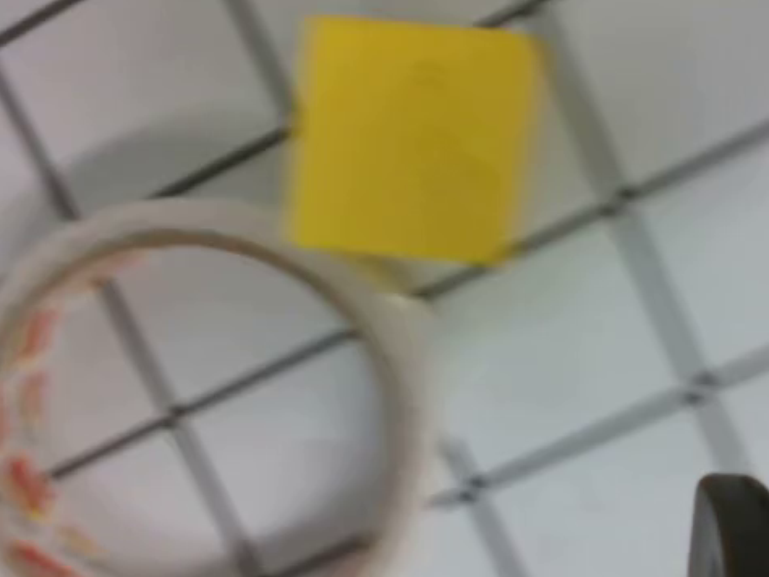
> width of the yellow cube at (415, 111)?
0.036 meters
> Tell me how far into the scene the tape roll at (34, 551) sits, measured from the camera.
0.190 meters
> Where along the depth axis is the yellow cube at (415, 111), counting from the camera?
0.151 meters
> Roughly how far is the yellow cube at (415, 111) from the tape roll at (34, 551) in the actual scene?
0.115 meters
